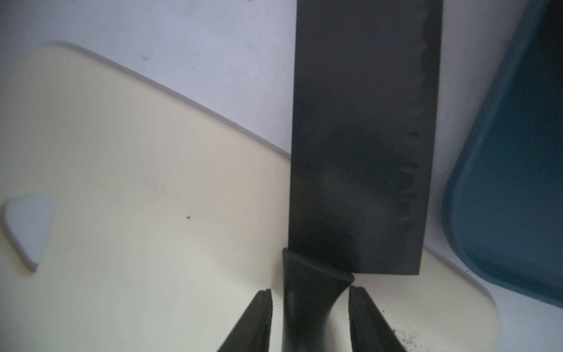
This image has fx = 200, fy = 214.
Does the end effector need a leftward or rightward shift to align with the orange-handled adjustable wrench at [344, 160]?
not in frame
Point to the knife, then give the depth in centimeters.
[359, 137], 9.8 cm
